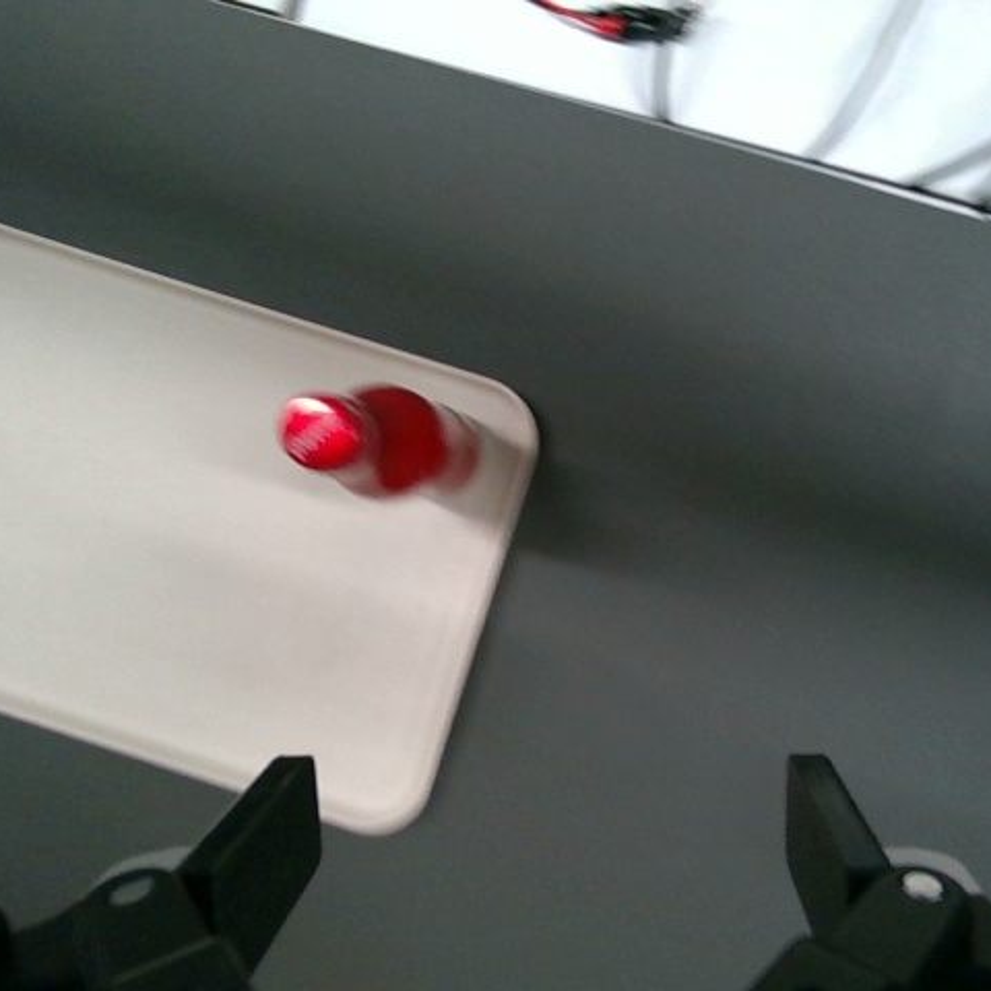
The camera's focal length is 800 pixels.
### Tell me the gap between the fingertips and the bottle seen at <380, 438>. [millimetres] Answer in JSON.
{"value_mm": 185}

